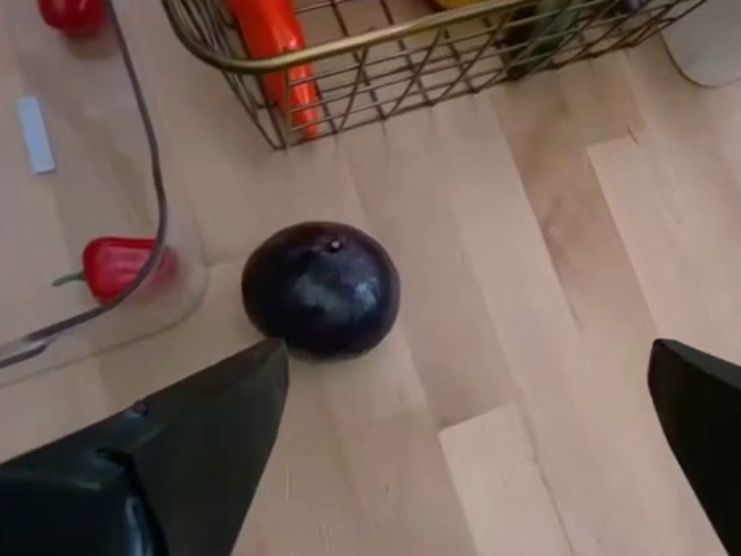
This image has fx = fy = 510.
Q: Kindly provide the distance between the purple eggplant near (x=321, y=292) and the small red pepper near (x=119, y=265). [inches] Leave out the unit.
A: 3.6
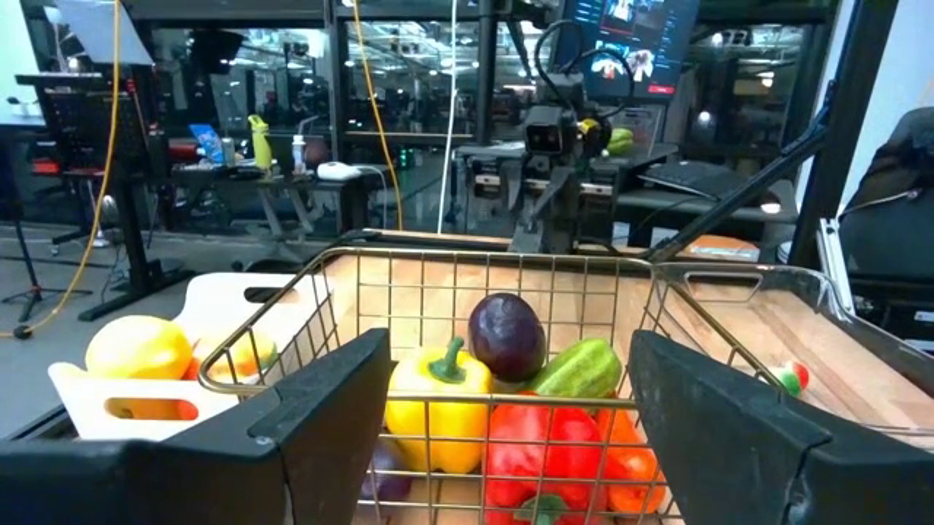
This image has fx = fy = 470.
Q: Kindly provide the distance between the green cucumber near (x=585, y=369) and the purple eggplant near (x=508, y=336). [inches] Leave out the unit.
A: 2.8
